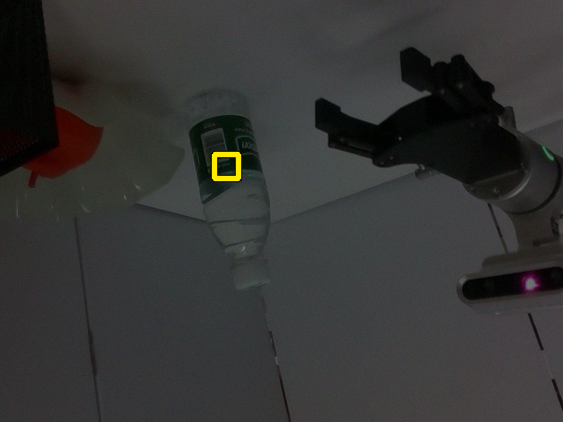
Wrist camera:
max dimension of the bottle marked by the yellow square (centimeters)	17.7
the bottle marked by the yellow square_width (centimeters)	5.8
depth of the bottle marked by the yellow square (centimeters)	45.4
